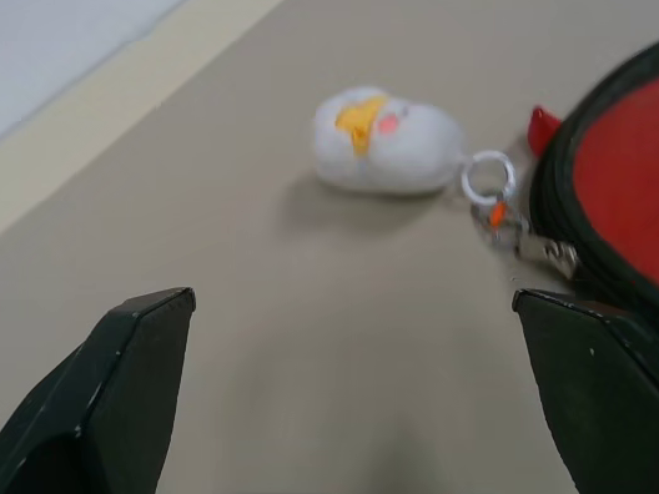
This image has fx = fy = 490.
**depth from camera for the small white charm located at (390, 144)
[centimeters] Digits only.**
18.9

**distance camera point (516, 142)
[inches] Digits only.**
8.4

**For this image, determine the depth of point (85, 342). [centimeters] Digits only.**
6.9

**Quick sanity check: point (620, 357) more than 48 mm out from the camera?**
yep

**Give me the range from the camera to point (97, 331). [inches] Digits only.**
2.8

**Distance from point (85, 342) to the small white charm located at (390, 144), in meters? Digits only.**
0.143

